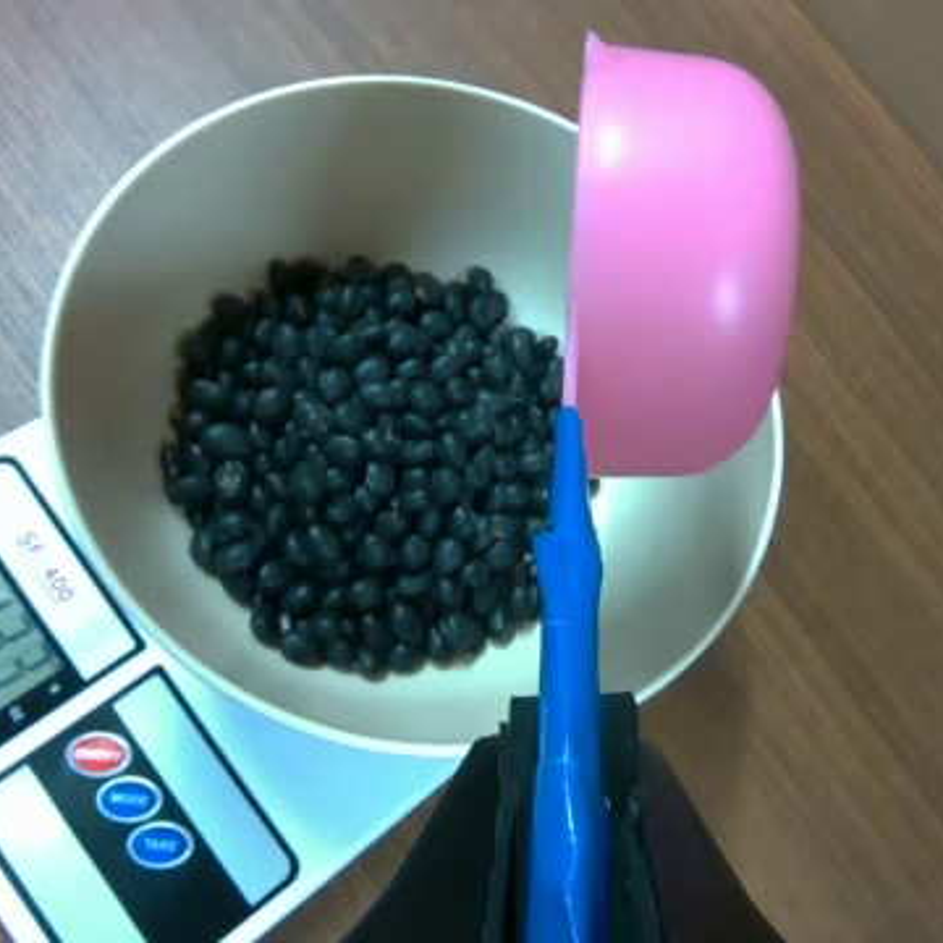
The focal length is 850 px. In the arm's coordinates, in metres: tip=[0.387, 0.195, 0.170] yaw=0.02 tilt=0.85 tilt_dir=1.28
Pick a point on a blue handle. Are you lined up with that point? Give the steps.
Blue handle: pixel (569, 815)
Going straight down, the gripper lands at: (383, 790)
Gap right in the image ≈ -0.008 m (measured parallel to the ground, though from here the point appears right of the landing spot)
Gap up in the image ≈ -0.003 m
Image right, in the arm's axes = (cos(yaw), sin(yaw)) = (cos(0.02), sin(0.02)) = (1.000, 0.020)
Image up, in the arm's axes = (-sin(yaw), cos(yaw)) = (-0.020, 1.000)
Move = gap right · image right + gap up · image up = -0.008 · (1.000, 0.020) + (-0.003) · (-0.020, 1.000) = (-0.008, -0.003) m
Target = tip + move = (0.387, 0.195) + (-0.008, -0.003) = (0.379, 0.192) m
Length of the move = √((-0.008)² + (-0.003)²) = 0.009 m
Lined up (within 0.02 m)? 0.009 < 0.02, so yes
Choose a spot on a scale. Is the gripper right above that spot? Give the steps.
Scale: pixel (150, 815)
Going straight down, the gripper lands at: (383, 790)
Gap right in the image ≈ -0.059 m
Gap up in the image ≈ -0.007 m
Image right, in the arm's axes = (cos(yaw), sin(yaw)) = (cos(0.02), sin(0.02)) = (1.000, 0.020)
Image up, in the arm's axes = (-sin(yaw), cos(yaw)) = (-0.020, 1.000)
Move = gap right · image right + gap up · image up = -0.059 · (1.000, 0.020) + (-0.007) · (-0.020, 1.000) = (-0.059, -0.008) m
Target = tip + move = (0.387, 0.195) + (-0.059, -0.008) = (0.328, 0.187) m
Length of the move = √((-0.059)² + (-0.008)²) = 0.060 m
Lined up (within 0.02 m)? 0.060 ≥ 0.02, so no
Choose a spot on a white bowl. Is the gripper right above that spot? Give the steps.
White bowl: pixel (388, 168)
Going straight down, the gripper lands at: (383, 790)
Gap right in the image ≈ -0.021 m
Gap up in the image ≈ 0.160 m
Image right, in the arm's axes = (cos(yaw), sin(yaw)) = (cos(0.02), sin(0.02)) = (1.000, 0.020)
Image up, in the arm's axes = (-sin(yaw), cos(yaw)) = (-0.020, 1.000)
Move = gap right · image right + gap up · image up = -0.021 · (1.000, 0.020) + 0.160 · (-0.020, 1.000) = (-0.024, 0.160) m
Target = tip + move = (0.387, 0.195) + (-0.024, 0.160) = (0.363, 0.355) m
Length of the move = √((-0.024)² + 0.160²) = 0.162 m
Lined up (within 0.02 m)? 0.162 ≥ 0.02, so no
